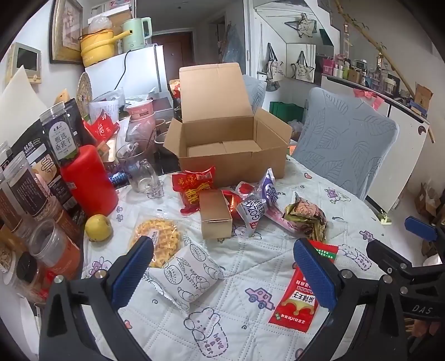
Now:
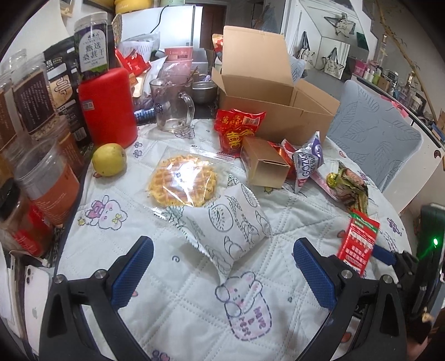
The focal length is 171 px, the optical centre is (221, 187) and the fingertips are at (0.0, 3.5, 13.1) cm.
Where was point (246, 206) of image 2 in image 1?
[194, 262]
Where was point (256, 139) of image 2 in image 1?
[209, 193]
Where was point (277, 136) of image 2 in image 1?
[236, 179]
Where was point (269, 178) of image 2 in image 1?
[218, 232]
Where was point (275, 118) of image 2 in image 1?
[228, 166]
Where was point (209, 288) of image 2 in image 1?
[179, 321]
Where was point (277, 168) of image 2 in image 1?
[222, 224]
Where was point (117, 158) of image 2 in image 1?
[103, 227]
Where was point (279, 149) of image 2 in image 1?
[231, 197]
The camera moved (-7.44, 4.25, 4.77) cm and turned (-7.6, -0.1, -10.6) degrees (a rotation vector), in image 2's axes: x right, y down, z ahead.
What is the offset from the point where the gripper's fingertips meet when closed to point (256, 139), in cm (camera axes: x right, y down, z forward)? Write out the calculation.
In image 1: (209, 193)
Lens distortion: small
Without the rotation = (209, 193) rotated by (7.6, 0.1, 10.6) degrees = (210, 168)
Parallax in x = 210 - 256 = -46 px
Pixels from centre = 210 - 221 = -11 px
Depth = (focal length · move right - pixels from centre · move ahead) / parallax = (171 · (-7.44) - (-11) · 4.77) / (-46) = (-1272.24 - (-52.47)) / (-46) = -1219.77 / (-46) = 26.5 cm
Right of the camera ≈ 5.6 cm
Down from the camera ≈ -7.8 cm
Offset = (right, down, depth) - fingertips = (5.6, -7.8, 26.5) - (0.0, 3.5, 13.1) = (5.6, -11.3, 13.4) cm
Between the fingers? no
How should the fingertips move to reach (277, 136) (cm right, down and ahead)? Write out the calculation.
In image 1: (236, 179)
Lens distortion: too large to triangulate
Depth ≈ 31.8 cm
Right of the camera ≈ 11.2 cm
Down from the camera ≈ -10.2 cm
Offset = (right, down, depth) - fingertips = (11.2, -10.2, 31.8) - (0.0, 3.5, 13.1) = (11.2, -13.7, 18.7) cm
Between the fingers? no
